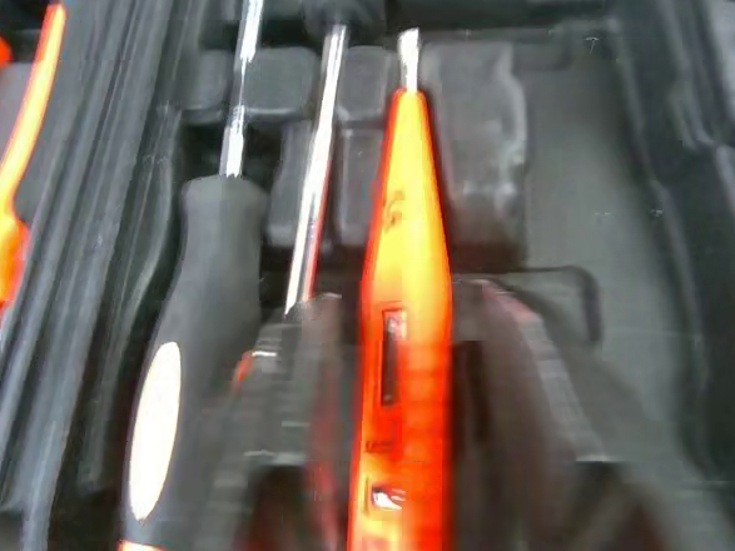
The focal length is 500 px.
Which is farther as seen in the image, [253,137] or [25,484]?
[253,137]

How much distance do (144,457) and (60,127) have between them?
0.081 meters

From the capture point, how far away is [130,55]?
12.1 cm

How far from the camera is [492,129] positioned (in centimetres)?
10.5

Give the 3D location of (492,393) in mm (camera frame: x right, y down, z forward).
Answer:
(22, 21, 88)

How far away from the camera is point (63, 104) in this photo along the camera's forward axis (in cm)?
11.8

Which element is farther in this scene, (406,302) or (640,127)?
(640,127)

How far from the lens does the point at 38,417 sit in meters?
0.093

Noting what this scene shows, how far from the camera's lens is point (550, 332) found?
75 mm

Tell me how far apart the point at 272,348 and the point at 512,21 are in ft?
0.362

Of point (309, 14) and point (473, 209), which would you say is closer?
point (473, 209)

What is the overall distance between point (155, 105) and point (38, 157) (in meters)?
0.030

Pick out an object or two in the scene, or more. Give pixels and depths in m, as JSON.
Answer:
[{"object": "black tool case", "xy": [664, 232], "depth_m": 0.114}, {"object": "orange screwdriver", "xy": [400, 357], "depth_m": 0.092}]

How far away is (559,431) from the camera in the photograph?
0.200 feet

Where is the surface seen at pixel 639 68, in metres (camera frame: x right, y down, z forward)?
(0.068, -0.052, 0.123)

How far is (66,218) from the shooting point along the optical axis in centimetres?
10.6

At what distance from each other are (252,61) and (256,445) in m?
0.099

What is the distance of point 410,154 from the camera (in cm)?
10.5
